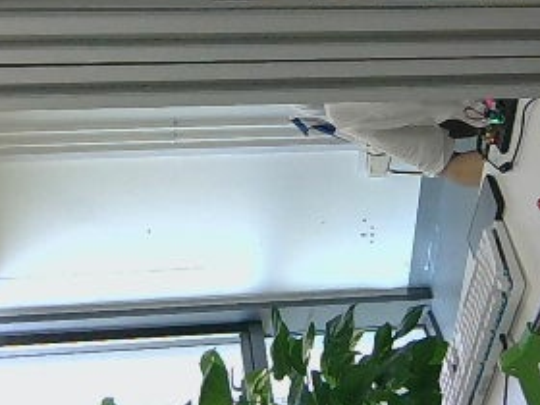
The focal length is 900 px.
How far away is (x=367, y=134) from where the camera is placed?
1.78 meters

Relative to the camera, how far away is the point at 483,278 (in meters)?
1.42

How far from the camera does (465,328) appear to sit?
152.7 centimetres

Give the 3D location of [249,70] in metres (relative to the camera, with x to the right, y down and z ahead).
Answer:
(-0.012, -0.081, 0.545)

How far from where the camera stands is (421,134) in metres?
1.76

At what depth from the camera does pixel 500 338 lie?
1396 millimetres

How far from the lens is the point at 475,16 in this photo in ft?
1.79

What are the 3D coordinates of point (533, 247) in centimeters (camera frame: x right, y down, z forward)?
(37.1, 6.4, 126.3)

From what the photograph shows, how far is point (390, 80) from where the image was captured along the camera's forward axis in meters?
0.56

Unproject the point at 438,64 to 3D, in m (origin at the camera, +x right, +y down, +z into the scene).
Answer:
(0.106, -0.086, 0.555)

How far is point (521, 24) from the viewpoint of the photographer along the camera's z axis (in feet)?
1.80

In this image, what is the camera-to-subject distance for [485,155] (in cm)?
140.9
